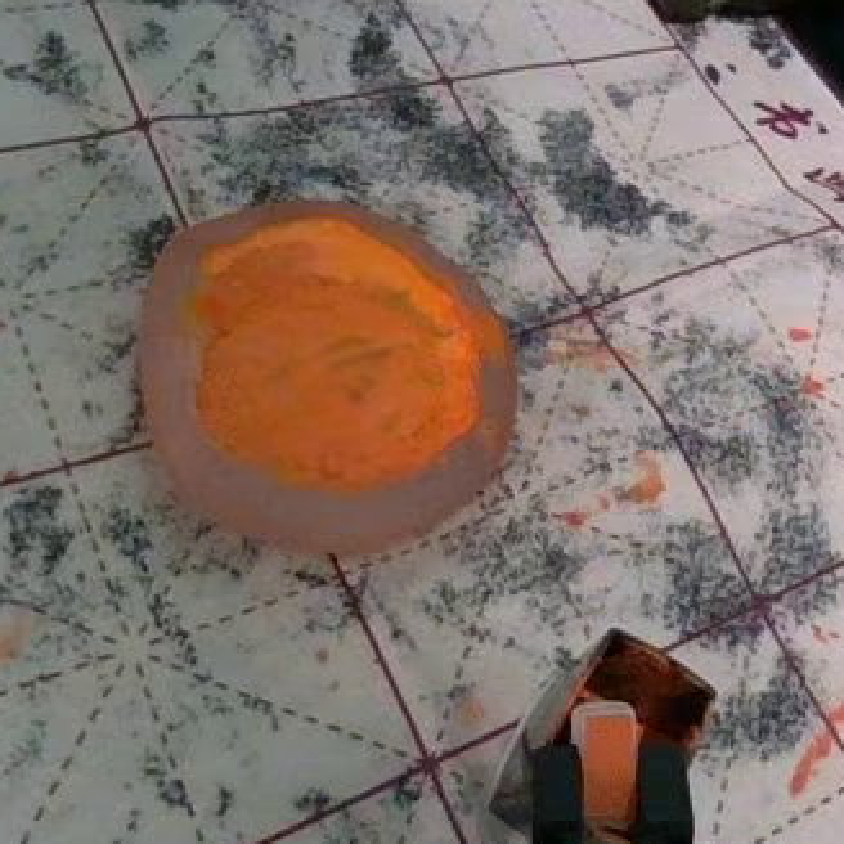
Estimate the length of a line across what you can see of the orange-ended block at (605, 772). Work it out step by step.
Real size: about 2.0 cm
Opposite edges: (605, 701), (605, 834)
Size in the image = 834 - 701 = 133 px
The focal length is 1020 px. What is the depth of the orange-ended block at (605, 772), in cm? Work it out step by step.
Distance from the camera = focal length * real size / size in the image = 1020 * 2.0 / 133 = 15.3 cm
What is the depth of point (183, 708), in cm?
21.9
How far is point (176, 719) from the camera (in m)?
0.218
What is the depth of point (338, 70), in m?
0.325
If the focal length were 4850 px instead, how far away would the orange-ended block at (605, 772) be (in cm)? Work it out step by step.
Distance from the camera = focal length * real size / size in the image = 4850 * 2.0 / 133 = 72.9 cm
